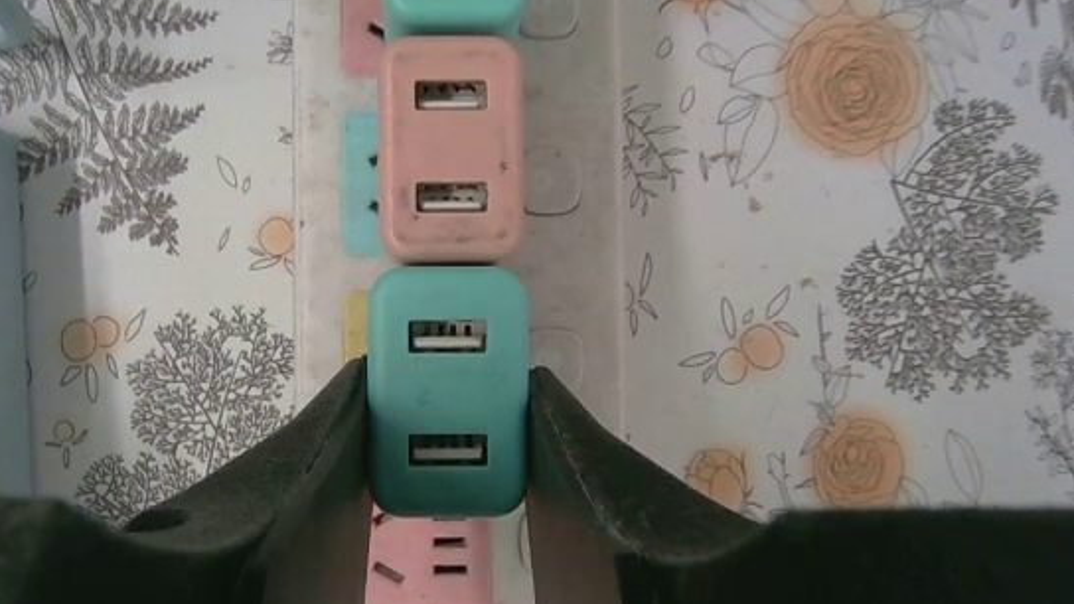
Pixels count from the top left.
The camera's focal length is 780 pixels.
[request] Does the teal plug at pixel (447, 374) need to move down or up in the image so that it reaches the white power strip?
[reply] up
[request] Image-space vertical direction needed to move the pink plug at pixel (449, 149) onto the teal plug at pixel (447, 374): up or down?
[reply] down
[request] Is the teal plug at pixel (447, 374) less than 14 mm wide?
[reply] No
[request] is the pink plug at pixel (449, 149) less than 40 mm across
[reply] Yes
